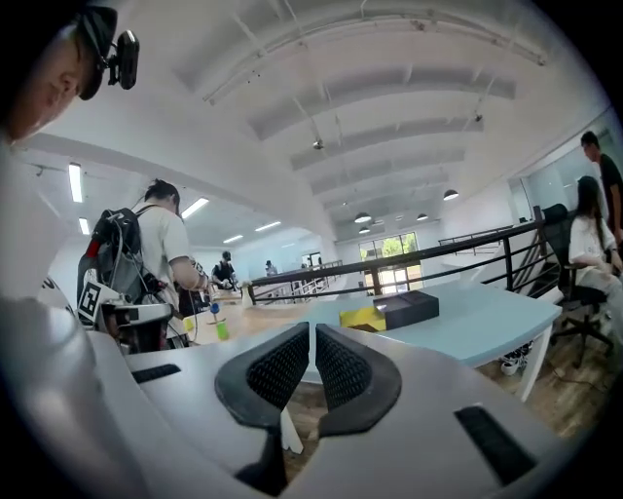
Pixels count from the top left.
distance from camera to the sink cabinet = Not visible
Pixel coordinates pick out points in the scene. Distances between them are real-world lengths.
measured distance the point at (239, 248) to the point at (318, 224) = 341 cm
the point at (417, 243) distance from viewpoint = 550 cm
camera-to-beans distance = Can't see any beans
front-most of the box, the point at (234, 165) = The box
